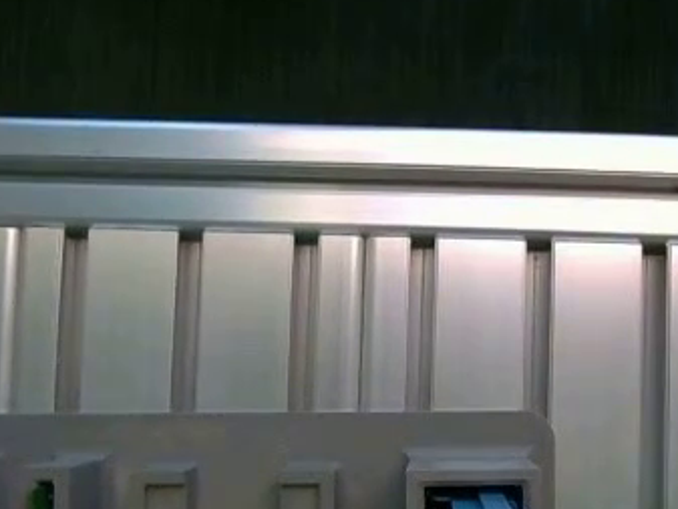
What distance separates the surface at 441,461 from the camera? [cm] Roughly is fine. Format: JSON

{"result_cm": 24}

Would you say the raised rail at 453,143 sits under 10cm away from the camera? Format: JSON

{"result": false}

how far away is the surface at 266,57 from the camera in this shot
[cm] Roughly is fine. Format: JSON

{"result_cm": 119}

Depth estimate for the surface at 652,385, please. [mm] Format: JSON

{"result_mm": 256}

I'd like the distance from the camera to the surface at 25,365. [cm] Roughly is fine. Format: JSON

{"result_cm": 28}

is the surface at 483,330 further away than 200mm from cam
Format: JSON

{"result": true}

